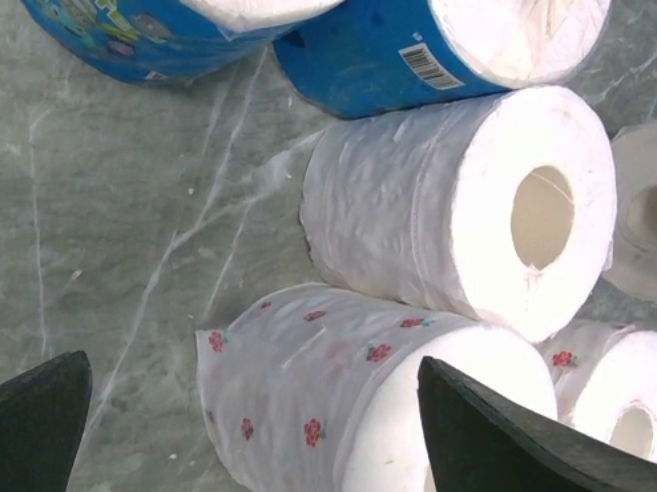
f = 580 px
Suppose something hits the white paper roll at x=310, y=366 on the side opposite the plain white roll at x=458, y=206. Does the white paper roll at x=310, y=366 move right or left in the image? Right
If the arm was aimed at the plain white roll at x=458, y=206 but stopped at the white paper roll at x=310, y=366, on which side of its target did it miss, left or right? Left
